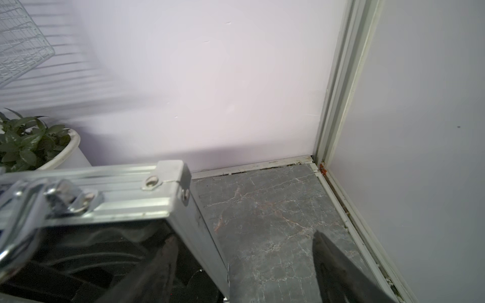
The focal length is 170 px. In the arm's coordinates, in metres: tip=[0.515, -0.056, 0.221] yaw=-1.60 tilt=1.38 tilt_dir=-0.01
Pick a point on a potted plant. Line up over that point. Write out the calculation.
Potted plant: pixel (41, 146)
Where the gripper would land: below the picture
Error right in the picture ≈ -0.313 m
Error up in the picture ≈ 0.160 m
Picture right, in the arm's axes = (cos(yaw), sin(yaw)) = (cos(-1.60), sin(-1.60)) = (-0.029, -1.000)
Picture up, in the arm's axes = (-sin(yaw), cos(yaw)) = (1.000, -0.029)
Move = error right × picture right + error up × picture up = -0.313 × (-0.029, -1.000) + 0.160 × (1.000, -0.029) = (0.169, 0.308) m
New position = tip + move = (0.515, -0.056) + (0.169, 0.308) = (0.684, 0.252) m
Distance to move = √(0.169² + 0.308²) = 0.351 m
Lined up before the move (within 0.02 m)? 0.351 ≥ 0.02, so no
